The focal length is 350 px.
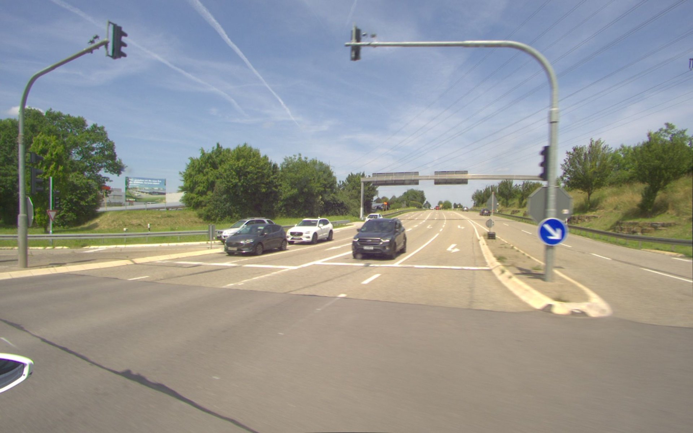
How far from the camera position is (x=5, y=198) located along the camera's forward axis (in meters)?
38.7

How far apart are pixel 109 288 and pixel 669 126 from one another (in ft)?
166

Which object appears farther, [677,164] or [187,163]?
[187,163]

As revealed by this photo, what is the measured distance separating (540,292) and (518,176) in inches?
1935

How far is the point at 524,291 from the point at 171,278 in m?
9.19

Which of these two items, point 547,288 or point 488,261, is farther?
point 488,261

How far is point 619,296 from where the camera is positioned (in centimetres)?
756

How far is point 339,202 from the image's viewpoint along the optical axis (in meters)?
57.2

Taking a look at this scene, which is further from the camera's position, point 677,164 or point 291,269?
point 677,164

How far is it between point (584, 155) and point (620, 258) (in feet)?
93.1

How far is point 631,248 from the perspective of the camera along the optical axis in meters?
22.1

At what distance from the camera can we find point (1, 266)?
11129mm

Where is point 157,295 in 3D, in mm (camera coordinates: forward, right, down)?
(7608, -4073, 1499)

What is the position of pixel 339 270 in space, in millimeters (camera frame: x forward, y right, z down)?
(11794, -234, 1506)

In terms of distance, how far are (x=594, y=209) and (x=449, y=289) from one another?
41.2 m

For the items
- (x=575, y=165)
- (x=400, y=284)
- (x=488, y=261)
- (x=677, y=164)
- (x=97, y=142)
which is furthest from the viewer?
(x=97, y=142)

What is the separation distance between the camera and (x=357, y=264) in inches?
524

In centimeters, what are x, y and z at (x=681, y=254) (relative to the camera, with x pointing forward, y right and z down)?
(1814, 1712, 153)

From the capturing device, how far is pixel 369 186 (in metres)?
67.2

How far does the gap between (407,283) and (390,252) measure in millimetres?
5170

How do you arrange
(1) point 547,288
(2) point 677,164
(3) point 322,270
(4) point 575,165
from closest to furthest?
(1) point 547,288 < (3) point 322,270 < (2) point 677,164 < (4) point 575,165

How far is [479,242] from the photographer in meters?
23.2

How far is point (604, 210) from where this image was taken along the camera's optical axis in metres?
37.9
